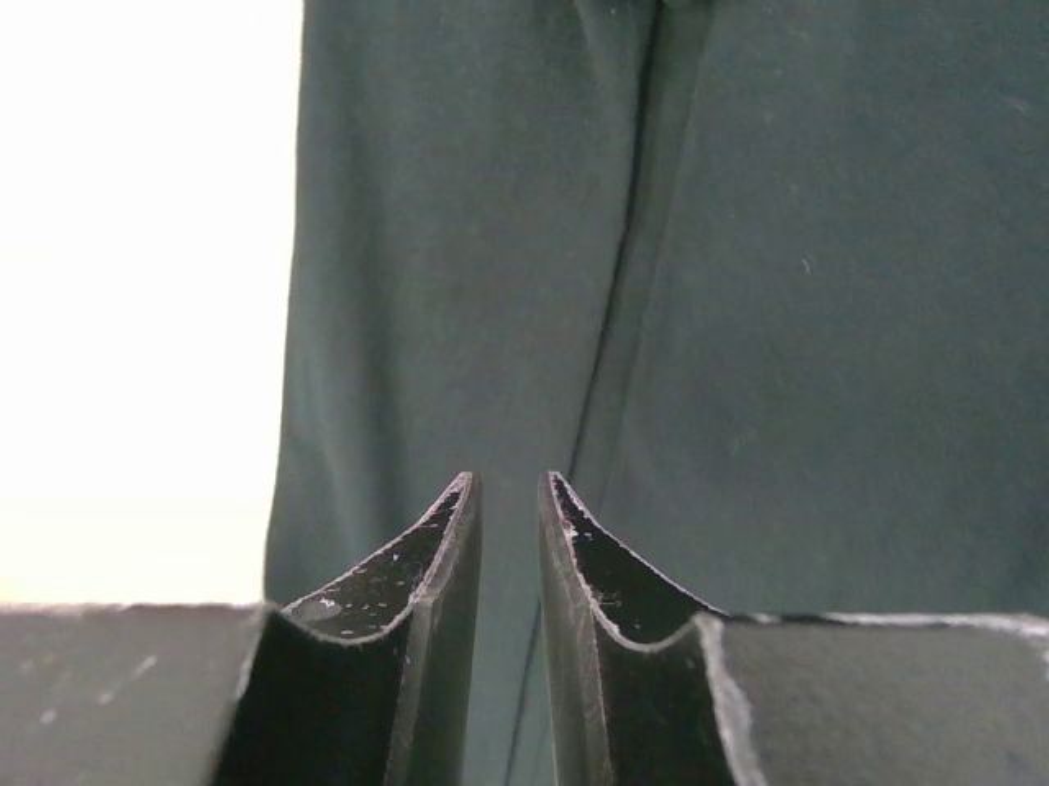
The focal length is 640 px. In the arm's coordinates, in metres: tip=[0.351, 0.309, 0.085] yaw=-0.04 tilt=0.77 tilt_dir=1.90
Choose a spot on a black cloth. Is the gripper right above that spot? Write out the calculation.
Black cloth: at (697, 257)
Going straight down, the gripper lands at: (572, 432)
Offset right in the picture: about 0.037 m
Offset up in the picture: about 0.054 m
Picture right, in the arm's axes = (cos(yaw), sin(yaw)) = (cos(-0.04), sin(-0.04)) = (0.999, -0.040)
Picture up, in the arm's axes = (-sin(yaw), cos(yaw)) = (0.040, 0.999)
Move = offset right * picture right + offset up * picture up = 0.037 * (0.999, -0.040) + 0.054 * (0.040, 0.999) = (0.039, 0.052) m
Goal = tip + move = (0.351, 0.309) + (0.039, 0.052) = (0.390, 0.361) m
Length of the move = sqrt(0.039^2 + 0.052^2) = 0.065 m
Lined up (within 0.02 m)? 0.065 >= 0.02, so no
